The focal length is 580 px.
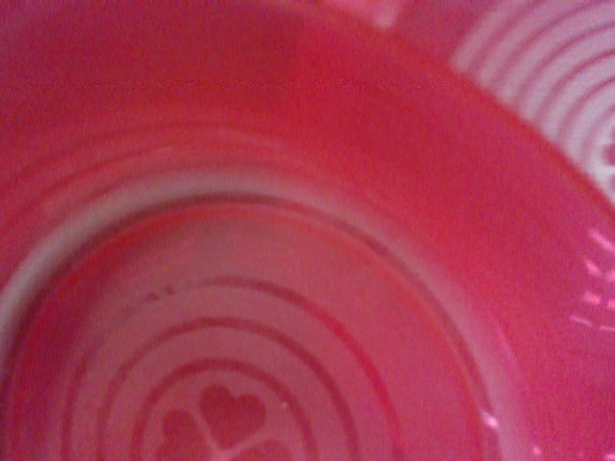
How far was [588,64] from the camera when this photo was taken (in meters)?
0.151

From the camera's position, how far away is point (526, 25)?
0.153 meters

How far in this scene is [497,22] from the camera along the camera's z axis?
0.502 feet

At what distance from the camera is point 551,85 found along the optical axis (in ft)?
0.498

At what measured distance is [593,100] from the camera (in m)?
0.151

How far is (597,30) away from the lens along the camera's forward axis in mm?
152

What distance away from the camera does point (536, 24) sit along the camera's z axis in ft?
0.501
